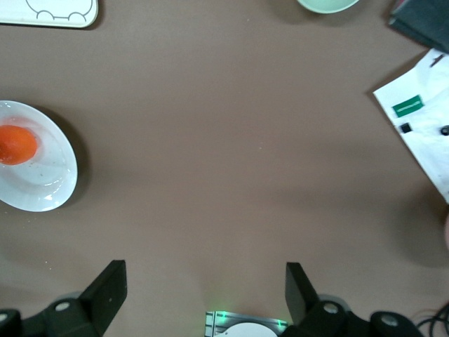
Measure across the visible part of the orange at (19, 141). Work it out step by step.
Real span ≈ 6.9 cm
Opposite edges: (19, 126), (19, 163)
Apparent span = 163 - 126 = 37 px
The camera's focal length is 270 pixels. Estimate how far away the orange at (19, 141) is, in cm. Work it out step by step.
Distance from the camera = focal length * real span / apparent span = 270 * 6.9 / 37 = 50.4 cm
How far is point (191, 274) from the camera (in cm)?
61.9
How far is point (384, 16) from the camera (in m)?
0.413
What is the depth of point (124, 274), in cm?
15.0
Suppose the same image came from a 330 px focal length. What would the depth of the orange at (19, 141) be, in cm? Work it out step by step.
Distance from the camera = focal length * real span / apparent span = 330 * 6.9 / 37 = 61.5 cm
